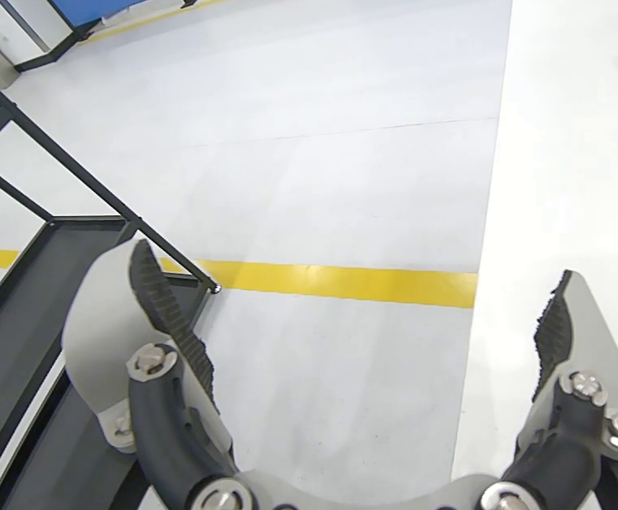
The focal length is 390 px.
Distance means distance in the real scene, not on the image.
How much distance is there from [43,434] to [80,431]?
14.3 centimetres

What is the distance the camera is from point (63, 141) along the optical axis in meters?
2.43

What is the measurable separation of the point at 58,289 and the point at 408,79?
1336 mm

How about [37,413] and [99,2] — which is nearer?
[37,413]

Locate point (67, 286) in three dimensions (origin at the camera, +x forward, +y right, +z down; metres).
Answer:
(0.945, -0.547, 0.071)

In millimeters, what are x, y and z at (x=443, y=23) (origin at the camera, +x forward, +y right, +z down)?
(1613, 580, -1009)

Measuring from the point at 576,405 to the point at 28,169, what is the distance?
2854 millimetres

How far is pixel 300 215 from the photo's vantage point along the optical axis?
128.6 cm

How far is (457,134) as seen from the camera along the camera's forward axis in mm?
1210

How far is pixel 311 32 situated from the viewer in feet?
6.70

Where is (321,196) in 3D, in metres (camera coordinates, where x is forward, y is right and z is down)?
(1.294, 0.044, -0.191)

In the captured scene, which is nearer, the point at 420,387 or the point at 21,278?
the point at 420,387

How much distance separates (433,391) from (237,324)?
57.5 centimetres

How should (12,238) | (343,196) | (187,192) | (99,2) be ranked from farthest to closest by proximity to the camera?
(99,2) → (12,238) → (187,192) → (343,196)

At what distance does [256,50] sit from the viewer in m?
2.15

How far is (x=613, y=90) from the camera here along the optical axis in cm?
22.5

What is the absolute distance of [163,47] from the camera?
275.2cm

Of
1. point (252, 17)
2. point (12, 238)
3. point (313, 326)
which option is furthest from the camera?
point (252, 17)

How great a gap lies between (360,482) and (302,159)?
1.06 metres

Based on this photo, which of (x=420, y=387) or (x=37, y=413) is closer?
(x=420, y=387)

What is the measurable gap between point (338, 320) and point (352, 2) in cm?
186.5

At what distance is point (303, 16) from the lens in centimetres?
220.1

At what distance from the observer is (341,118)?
4.915 feet
